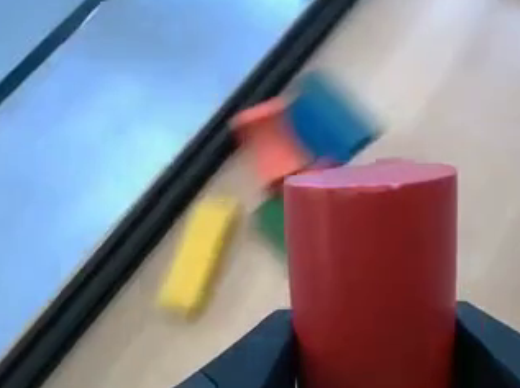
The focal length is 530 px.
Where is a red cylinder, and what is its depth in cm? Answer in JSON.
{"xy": [371, 212], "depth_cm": 8.0}
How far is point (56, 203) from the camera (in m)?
1.342
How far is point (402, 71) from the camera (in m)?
0.403
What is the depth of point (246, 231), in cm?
35.7
